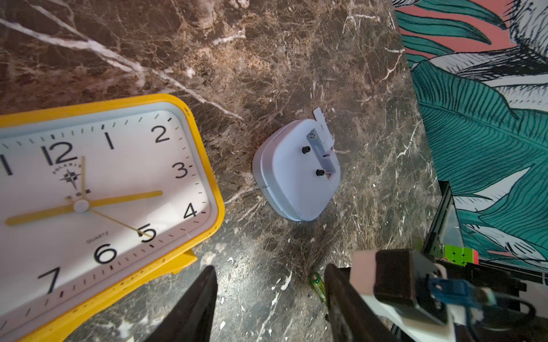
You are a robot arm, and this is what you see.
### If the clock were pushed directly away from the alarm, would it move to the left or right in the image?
left

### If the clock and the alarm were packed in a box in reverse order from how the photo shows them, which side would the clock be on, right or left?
right

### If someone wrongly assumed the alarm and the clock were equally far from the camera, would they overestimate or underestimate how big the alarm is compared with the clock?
underestimate

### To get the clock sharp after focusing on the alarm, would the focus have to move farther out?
no

